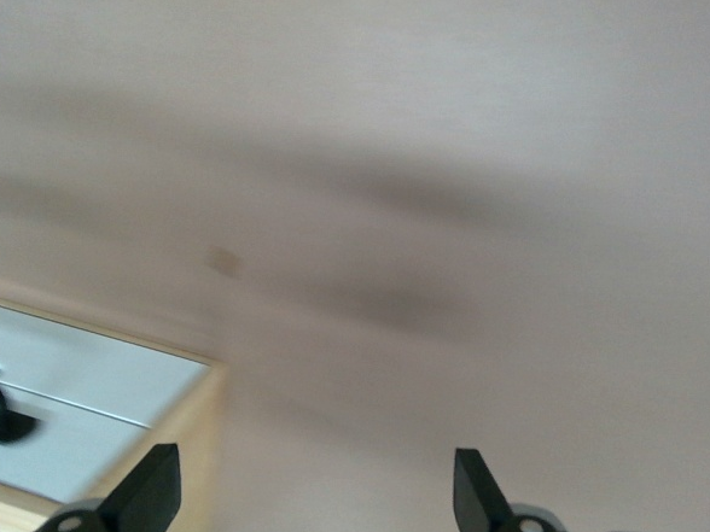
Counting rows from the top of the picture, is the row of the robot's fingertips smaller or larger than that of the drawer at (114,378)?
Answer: The row number is larger for the robot's fingertips.
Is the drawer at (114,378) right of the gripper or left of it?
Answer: Confirmed: left.
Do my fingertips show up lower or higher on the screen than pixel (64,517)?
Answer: The fingertips are higher in the shot.
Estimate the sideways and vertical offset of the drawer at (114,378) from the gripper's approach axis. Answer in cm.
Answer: It's 19.5 centimeters to the left and 4.8 centimeters down in the gripper's frame.
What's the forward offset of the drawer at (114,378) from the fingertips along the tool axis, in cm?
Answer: 24.0 centimeters ahead.
